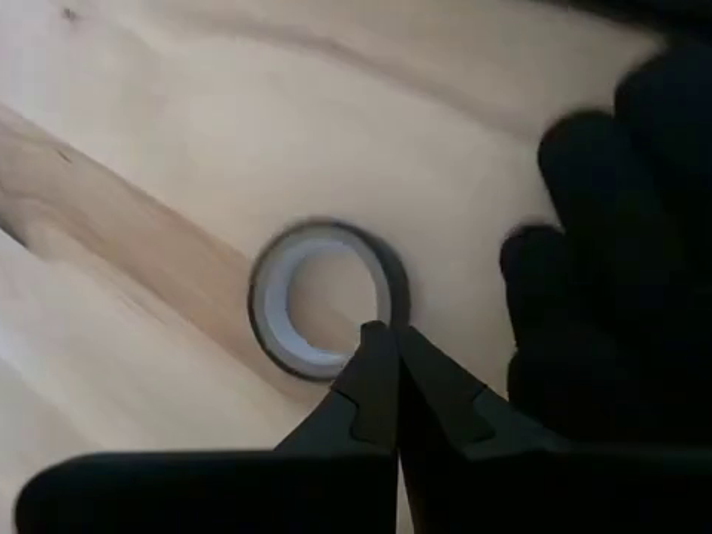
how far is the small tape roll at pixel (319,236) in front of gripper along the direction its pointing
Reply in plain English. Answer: The approach-axis offset between the TCP and the small tape roll at pixel (319,236) is 3.1 cm.
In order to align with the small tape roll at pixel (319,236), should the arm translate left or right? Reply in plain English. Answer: To line up with the small tape roll at pixel (319,236), the gripper must shift left.
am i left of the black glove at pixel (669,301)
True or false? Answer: true
